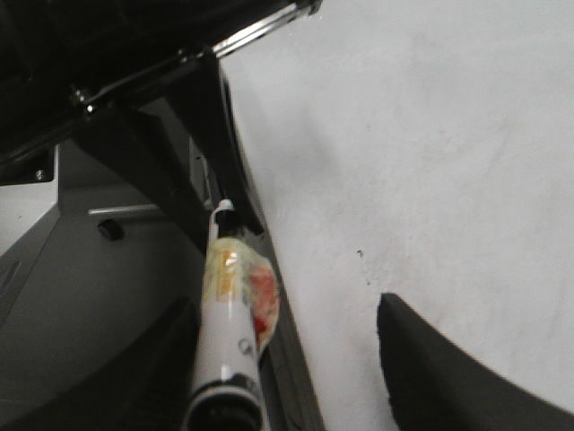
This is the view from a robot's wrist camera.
i need the depth for pixel (x=345, y=403)
1: 232 mm
2: 151 mm
3: 98 mm
Answer: 1
Say whether pixel (x=115, y=114) is located less than 230 mm from the camera that shot this.
1: No
2: Yes
Answer: 2
What's the camera's distance to pixel (x=29, y=228)?
1: 404 mm
2: 786 mm
3: 207 mm
4: 106 mm
Answer: 1
Depth reading at pixel (x=207, y=300)?
1: 187 mm
2: 120 mm
Answer: 2
Can you tell if pixel (x=550, y=65) is closer to the camera than pixel (x=78, y=298)?
1: Yes
2: No
Answer: 1
Is pixel (x=451, y=237) in excess of 470 mm from the lens?
1: No
2: Yes
Answer: 1
Measure the straight-line distance from pixel (x=550, y=65) to pixel (x=451, y=237).
1: 103 mm
2: 208 mm
3: 51 mm
Answer: 1
